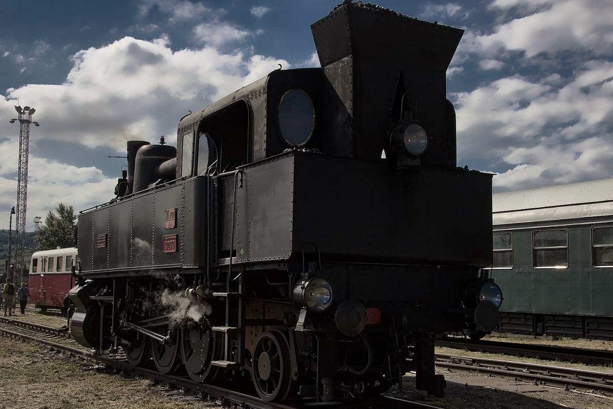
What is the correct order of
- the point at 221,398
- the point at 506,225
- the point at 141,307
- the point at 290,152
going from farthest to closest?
the point at 506,225 > the point at 141,307 > the point at 221,398 > the point at 290,152

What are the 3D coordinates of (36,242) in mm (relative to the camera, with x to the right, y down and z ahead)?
(-31497, 4481, 73683)

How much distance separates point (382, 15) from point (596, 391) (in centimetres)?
592

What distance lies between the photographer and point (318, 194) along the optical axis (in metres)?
6.35

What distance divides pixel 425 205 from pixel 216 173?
8.99 ft

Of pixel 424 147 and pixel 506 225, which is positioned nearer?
pixel 424 147

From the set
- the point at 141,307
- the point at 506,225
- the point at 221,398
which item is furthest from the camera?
the point at 506,225

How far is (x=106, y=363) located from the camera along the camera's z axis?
11262 millimetres

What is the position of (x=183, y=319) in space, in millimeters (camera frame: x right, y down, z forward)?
(-1693, 1579, 8669)

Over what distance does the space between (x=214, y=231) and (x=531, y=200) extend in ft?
31.5

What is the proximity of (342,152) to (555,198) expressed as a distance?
8956mm

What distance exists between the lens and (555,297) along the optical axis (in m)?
13.8

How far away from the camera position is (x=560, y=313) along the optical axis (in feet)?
44.6

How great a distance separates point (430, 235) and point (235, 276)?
2329 mm

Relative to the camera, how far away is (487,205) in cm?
751

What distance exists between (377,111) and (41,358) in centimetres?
920

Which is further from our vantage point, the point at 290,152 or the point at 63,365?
the point at 63,365

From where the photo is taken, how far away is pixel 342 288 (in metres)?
6.41

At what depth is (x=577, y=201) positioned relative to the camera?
1357 cm

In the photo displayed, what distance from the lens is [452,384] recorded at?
8.90 m

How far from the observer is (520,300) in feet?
47.8

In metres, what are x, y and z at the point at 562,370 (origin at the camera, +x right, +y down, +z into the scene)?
(4.03, 2.60, 9.85)

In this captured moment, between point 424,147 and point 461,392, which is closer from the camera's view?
point 424,147
